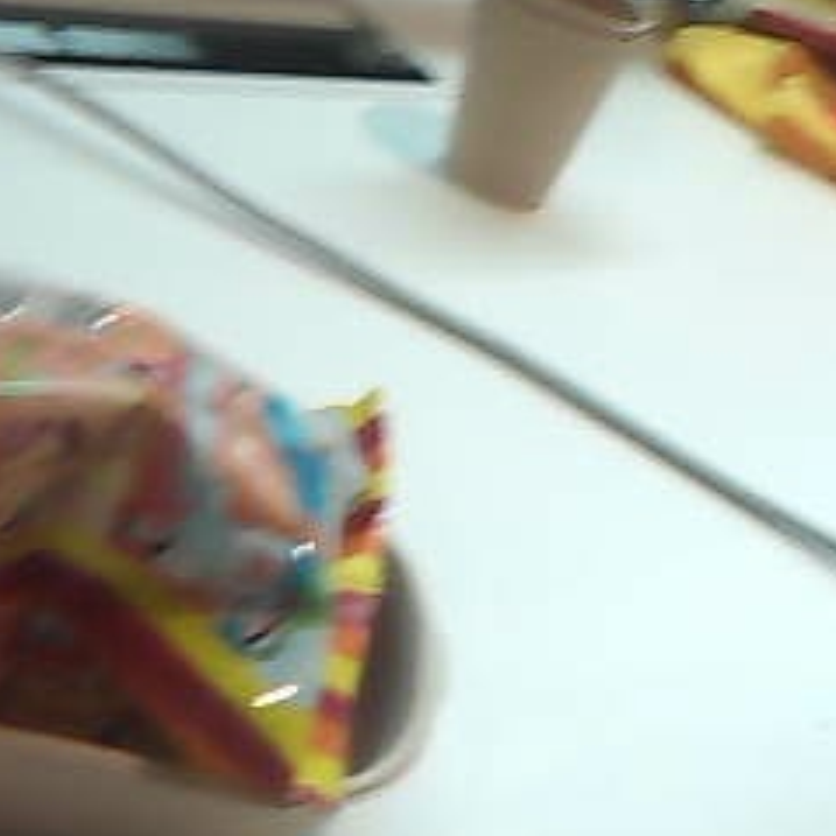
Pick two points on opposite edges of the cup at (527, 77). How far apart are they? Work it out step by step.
Real size ~ 6.3 cm
Endpoints: (469, 42), (591, 117)
Apparent size = sqrt((591 - 469)**2 + (117 - 42)**2) = 143 px
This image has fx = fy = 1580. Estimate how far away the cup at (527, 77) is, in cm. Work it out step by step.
Depth = focal length * real size / apparent size = 1580 * 6.3 / 143 = 69.6 cm
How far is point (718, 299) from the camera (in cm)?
72.4
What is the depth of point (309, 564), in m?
0.313
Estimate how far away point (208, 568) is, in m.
0.315
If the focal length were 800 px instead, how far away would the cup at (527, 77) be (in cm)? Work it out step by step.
Depth = focal length * real size / apparent size = 800 * 6.3 / 143 = 35.2 cm
